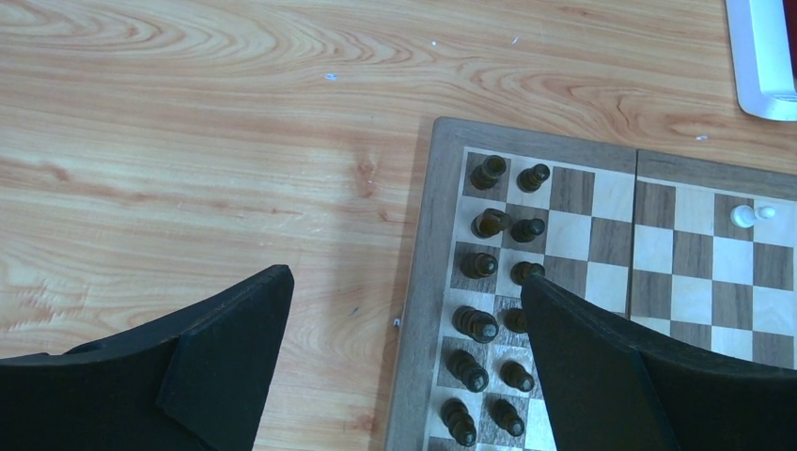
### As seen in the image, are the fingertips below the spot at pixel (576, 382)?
No.

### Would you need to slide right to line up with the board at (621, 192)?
Yes

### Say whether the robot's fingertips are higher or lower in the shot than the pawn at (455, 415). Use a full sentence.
The robot's fingertips are higher in the shot.

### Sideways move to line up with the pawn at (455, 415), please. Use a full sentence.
I need to move sideways to line up with the pawn at (455, 415), and the move is 29 mm to the right.

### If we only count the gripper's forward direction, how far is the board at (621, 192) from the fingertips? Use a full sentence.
The forward offset of the board at (621, 192) from the gripper's fingertips along the gripper's pointing direction is 117 mm.

